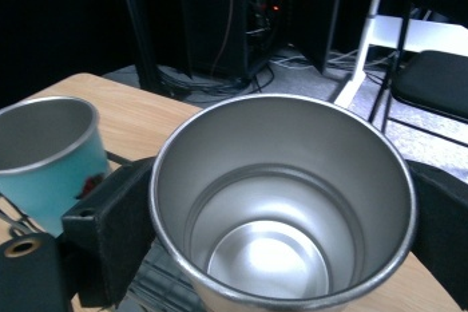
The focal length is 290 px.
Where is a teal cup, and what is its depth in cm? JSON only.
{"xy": [34, 149], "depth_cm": 23.6}
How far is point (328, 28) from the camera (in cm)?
146.5
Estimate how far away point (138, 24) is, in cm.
139.4
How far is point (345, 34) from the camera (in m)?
1.92
